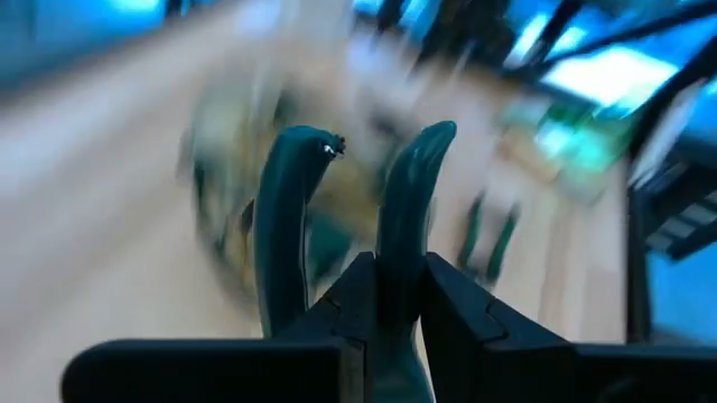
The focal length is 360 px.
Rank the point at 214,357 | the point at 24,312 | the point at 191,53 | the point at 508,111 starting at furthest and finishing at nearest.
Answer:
1. the point at 508,111
2. the point at 191,53
3. the point at 24,312
4. the point at 214,357

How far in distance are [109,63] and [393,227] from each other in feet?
1.83

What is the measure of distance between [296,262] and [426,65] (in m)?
0.60

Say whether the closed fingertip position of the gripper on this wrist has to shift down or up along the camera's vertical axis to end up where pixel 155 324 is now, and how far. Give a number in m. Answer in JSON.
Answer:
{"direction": "down", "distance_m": 0.081}

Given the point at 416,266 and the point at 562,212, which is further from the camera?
the point at 562,212

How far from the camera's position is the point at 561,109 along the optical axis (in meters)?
0.61

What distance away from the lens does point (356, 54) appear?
0.61 metres

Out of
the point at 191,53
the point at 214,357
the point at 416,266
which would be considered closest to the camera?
the point at 214,357

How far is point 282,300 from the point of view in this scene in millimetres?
108

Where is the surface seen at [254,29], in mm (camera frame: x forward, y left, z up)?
(598, 178, 292)

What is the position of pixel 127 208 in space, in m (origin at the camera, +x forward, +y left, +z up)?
(0.363, 0.237, -0.004)

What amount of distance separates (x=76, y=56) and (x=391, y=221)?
569 mm

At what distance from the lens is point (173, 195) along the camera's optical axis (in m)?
0.38

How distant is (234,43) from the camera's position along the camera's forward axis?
0.57 meters

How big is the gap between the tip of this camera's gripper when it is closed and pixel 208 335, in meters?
0.26

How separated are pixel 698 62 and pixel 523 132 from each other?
24.4 cm

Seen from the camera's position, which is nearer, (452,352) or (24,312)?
(452,352)

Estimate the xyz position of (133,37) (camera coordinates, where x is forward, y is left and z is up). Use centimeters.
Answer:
(51.9, 32.9, 24.2)

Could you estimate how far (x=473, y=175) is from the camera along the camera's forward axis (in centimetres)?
48.7

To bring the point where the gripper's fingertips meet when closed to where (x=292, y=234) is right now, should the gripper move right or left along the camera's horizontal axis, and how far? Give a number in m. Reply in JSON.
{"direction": "left", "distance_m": 0.030}

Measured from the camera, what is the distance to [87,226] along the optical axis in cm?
34.3

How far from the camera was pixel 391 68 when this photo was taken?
0.60 m

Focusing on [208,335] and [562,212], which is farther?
[562,212]

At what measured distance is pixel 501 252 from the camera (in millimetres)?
416

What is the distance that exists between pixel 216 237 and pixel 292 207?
0.940ft

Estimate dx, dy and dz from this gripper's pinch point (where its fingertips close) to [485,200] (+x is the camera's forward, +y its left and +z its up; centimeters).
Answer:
(35.3, -14.8, 2.4)
